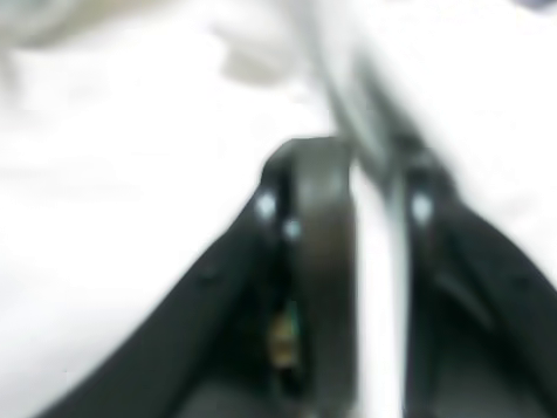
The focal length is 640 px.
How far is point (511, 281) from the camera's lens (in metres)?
0.080

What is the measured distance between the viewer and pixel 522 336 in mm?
70

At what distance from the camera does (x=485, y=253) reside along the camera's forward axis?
85mm

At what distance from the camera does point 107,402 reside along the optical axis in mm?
68

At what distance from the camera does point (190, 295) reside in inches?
3.34

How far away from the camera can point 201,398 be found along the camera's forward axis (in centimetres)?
7.2

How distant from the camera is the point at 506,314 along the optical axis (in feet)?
0.242

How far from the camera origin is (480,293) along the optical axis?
0.079m
